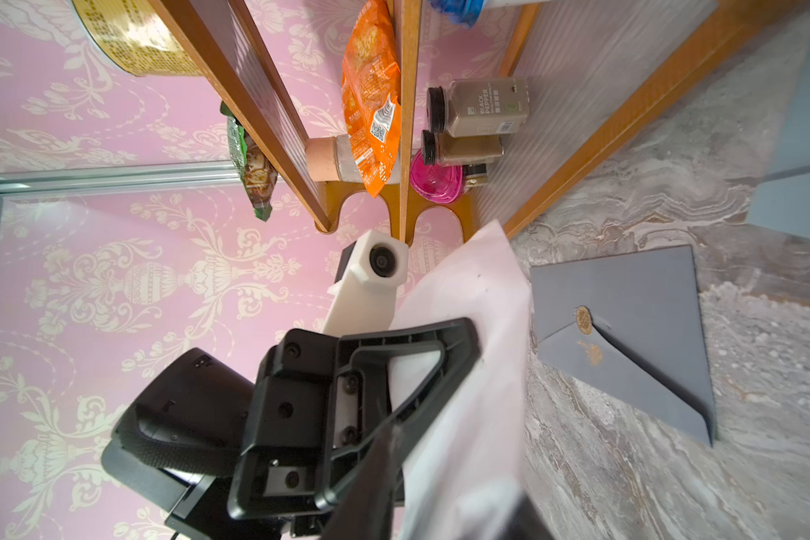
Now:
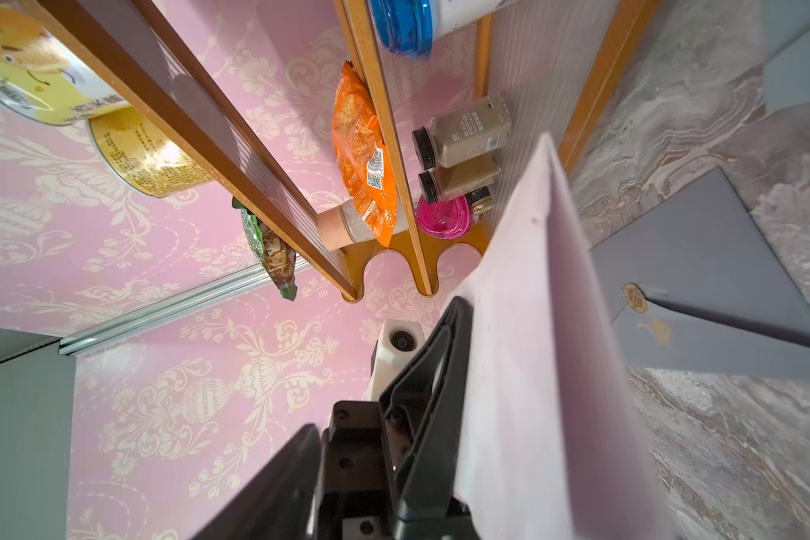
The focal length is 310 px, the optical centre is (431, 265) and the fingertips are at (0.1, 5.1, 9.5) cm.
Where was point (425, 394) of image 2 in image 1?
[385, 368]
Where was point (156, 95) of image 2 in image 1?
out of view
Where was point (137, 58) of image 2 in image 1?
out of view
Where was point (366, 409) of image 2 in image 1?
[320, 350]
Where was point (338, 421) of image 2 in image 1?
[288, 357]
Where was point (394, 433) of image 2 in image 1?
[345, 394]
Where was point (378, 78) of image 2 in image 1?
[414, 28]
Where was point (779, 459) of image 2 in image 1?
[645, 477]
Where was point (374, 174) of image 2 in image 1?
[379, 125]
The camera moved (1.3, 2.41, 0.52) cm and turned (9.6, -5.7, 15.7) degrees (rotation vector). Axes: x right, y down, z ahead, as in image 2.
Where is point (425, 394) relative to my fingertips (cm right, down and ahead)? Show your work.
Match in image 1: (385, 368)
Lens distortion: small
Corrected for the turn = (385, 368) rotated by (-9.6, 5.7, -15.7) degrees = (453, 434)
Disparity in y = 434 - 394 = 40 px
Pixels from centre = 434 - 265 = 169 px
Depth = (focal length * move down - pixels from centre * move ahead) / disparity = (310 * 2.41 - 169 * 0.52) / 40 = (747.1 - 87.88) / 40 = 659.22 / 40 = 16.5 cm
Right of the camera: about -0.3 cm
Down from the camera: about 6.4 cm
Offset = (right, down, depth) - fingertips = (-0.3, 6.4, 16.5) - (0.1, 5.1, 9.5) = (-0.4, 1.3, 7.0) cm
Would the fingertips close on that exact spot? no
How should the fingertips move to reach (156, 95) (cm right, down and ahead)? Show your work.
Match in image 1: out of view, so can't triangulate
Depth: about 19.1 cm
Right of the camera: about -17.0 cm
Down from the camera: about -9.8 cm
Offset = (right, down, depth) - fingertips = (-17.0, -9.8, 19.1) - (0.1, 5.1, 9.5) = (-17.1, -14.9, 9.6) cm
Would the fingertips close on that exact spot? no
